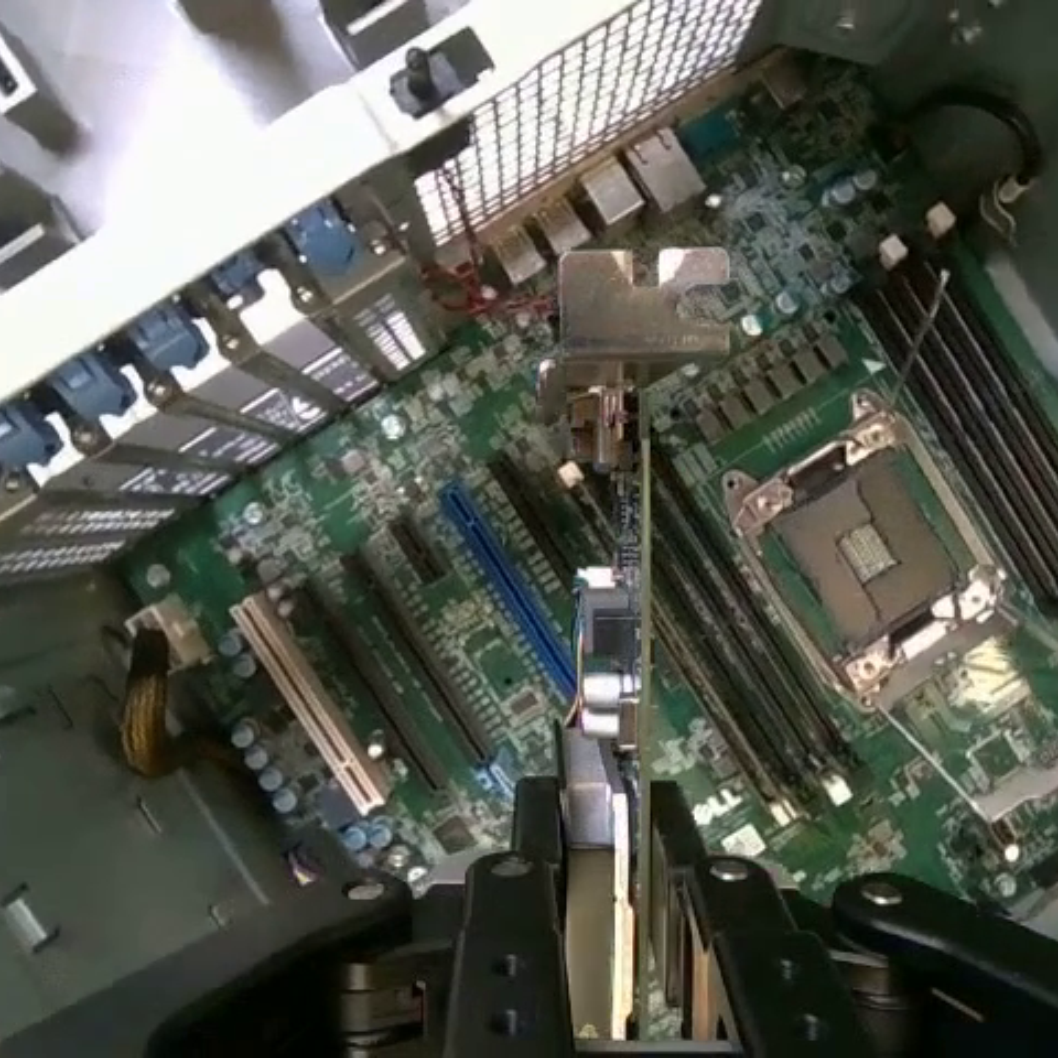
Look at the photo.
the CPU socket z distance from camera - 31 centimetres
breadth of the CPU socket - 8 centimetres
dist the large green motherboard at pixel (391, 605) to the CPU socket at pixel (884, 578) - 18 centimetres
